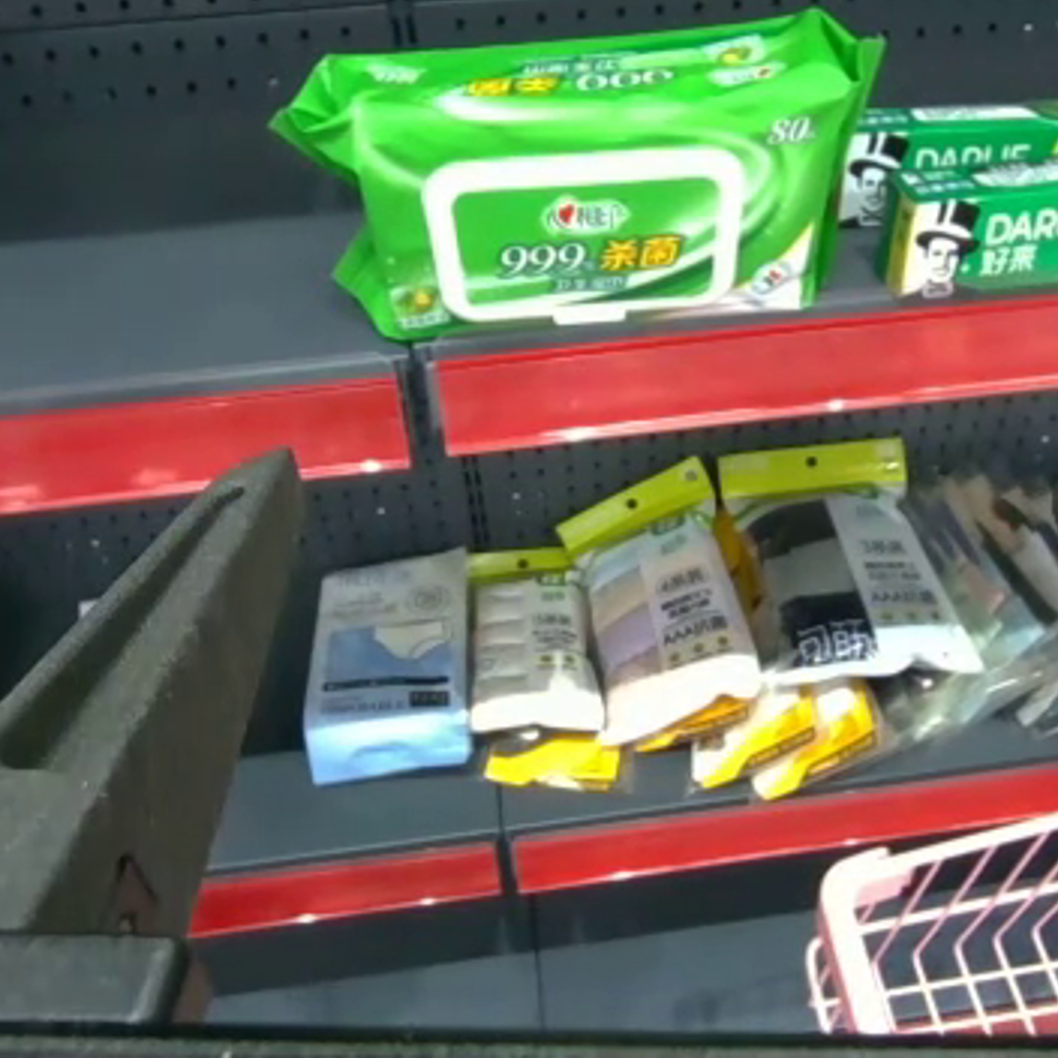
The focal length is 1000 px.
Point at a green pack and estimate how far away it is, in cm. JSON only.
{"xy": [596, 175], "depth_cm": 35.0}
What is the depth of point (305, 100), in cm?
36.6
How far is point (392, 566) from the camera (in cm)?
81.1
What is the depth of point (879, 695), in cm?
71.8
